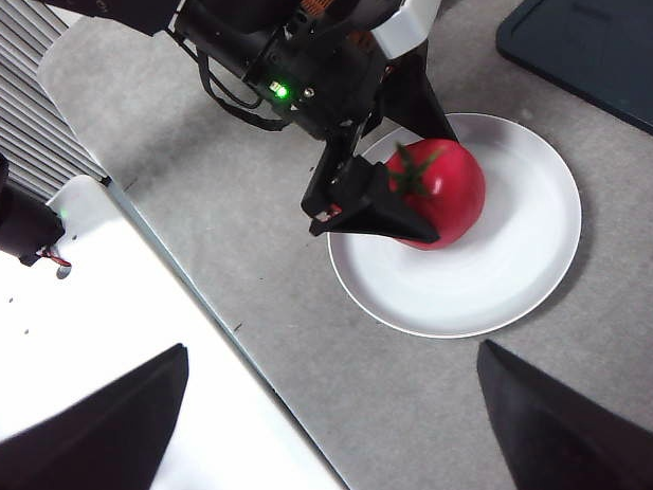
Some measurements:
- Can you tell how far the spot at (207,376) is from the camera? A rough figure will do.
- 400 mm
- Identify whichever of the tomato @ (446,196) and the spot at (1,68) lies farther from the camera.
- the spot at (1,68)
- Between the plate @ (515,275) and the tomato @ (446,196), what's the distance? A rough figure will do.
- 81 mm
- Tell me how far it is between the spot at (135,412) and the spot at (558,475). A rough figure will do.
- 80 mm
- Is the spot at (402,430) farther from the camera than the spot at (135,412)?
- yep
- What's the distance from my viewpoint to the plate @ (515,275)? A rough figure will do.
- 338 mm
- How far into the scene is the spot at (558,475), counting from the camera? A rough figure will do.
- 86 mm
